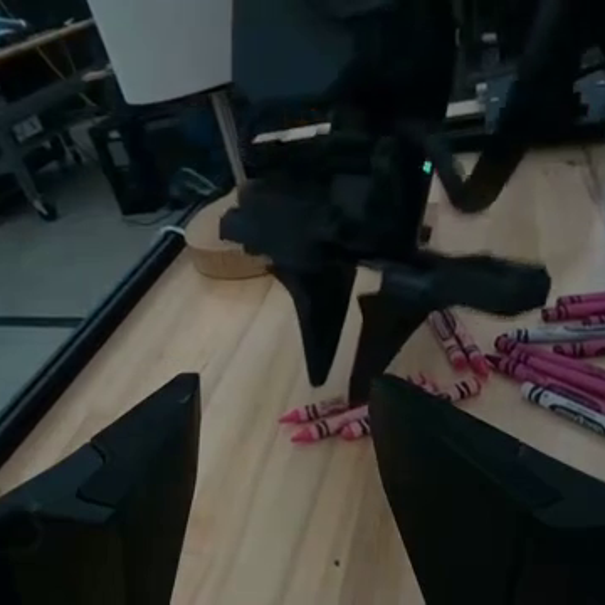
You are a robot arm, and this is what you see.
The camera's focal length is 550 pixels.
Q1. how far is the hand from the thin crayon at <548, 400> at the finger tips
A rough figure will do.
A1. Approximately 240 mm.

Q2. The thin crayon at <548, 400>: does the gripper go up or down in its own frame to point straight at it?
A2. Down.

